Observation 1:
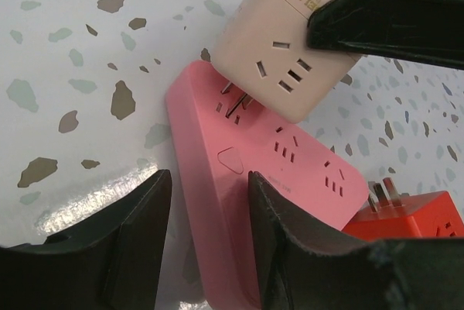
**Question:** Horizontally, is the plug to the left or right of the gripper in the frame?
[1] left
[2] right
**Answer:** 2

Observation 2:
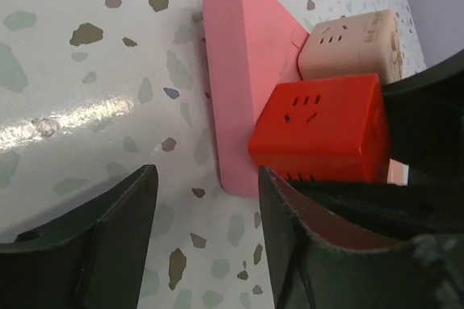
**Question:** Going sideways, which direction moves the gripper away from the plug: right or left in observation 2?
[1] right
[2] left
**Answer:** 2

